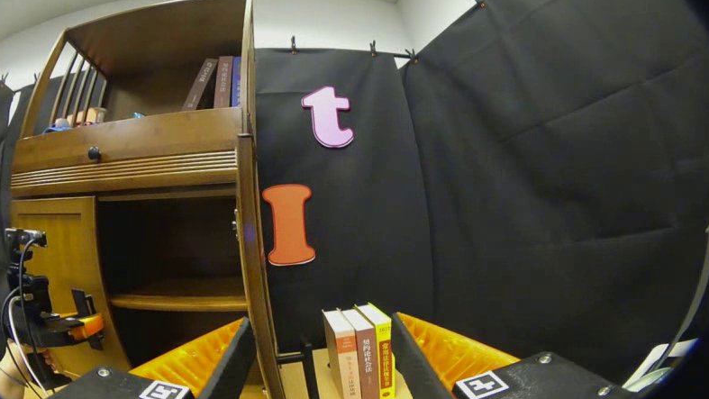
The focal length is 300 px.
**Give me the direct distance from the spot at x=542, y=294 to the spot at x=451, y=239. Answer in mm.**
about 376 mm

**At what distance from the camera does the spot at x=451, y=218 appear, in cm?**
about 91.8 cm

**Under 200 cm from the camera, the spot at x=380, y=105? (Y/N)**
Y

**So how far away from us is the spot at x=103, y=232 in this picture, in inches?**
about 13.3 in

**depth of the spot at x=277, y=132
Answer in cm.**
about 83.6 cm

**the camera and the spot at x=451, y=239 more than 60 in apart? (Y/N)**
N

